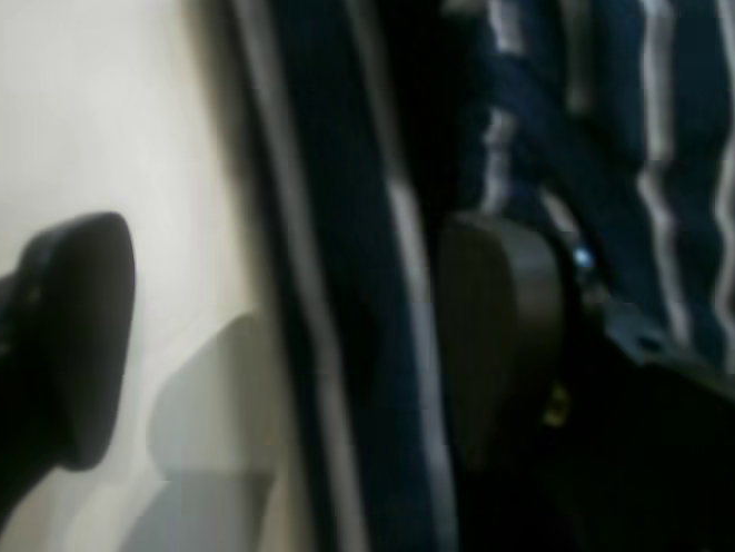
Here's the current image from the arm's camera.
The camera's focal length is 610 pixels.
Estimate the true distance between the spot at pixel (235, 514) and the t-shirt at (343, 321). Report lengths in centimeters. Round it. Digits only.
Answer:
5
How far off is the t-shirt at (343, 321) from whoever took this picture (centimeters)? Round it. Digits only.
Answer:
15
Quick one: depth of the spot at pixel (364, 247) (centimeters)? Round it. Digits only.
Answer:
15
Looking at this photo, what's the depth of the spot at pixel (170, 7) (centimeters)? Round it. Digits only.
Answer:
15
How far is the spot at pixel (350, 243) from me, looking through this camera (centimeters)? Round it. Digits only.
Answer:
15
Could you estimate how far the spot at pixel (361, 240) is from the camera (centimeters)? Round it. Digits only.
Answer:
15
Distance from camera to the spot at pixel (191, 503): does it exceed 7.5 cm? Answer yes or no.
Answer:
yes
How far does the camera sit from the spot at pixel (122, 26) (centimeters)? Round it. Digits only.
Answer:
14
